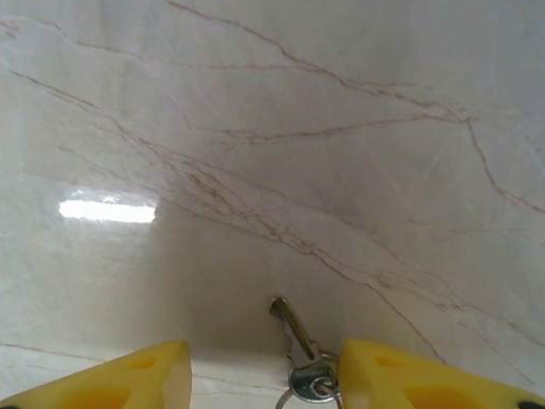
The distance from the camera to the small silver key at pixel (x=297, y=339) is 92 millimetres.
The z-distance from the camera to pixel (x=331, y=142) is 75 millimetres.
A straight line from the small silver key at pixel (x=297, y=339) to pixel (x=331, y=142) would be 45 millimetres long.
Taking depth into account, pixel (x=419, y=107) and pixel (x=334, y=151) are 16 millimetres apart.
